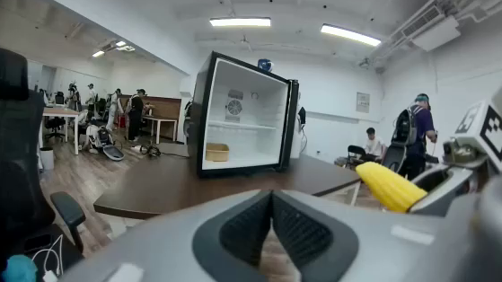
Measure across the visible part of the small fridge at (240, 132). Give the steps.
Actual size ≈ 48.2 cm
Opposite edges: (236, 173), (249, 64)
Size in the image = √((249 − 236)² + (173 − 64)²) = 110 px
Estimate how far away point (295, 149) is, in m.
0.726
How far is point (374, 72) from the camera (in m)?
3.575
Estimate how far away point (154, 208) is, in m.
0.255
